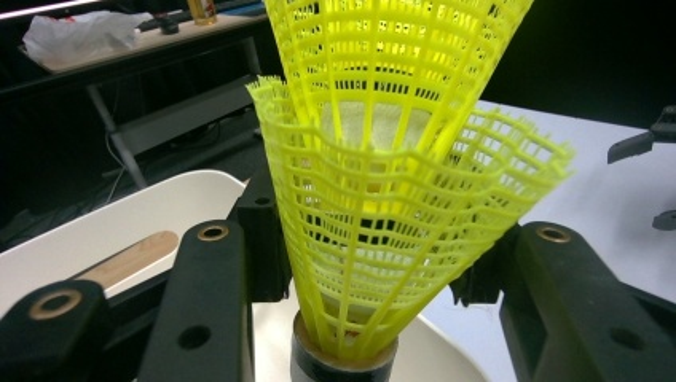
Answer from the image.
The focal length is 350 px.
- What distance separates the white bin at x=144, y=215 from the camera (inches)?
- Roughly 10.0 in.
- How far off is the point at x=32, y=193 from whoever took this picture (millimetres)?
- Somewhere near 1341 mm.
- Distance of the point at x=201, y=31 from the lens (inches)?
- Roughly 45.6 in.
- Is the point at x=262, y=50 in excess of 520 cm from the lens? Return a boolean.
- false
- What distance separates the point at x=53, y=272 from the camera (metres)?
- It's 0.228 m away.
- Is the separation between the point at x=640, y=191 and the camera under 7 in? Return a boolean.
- false
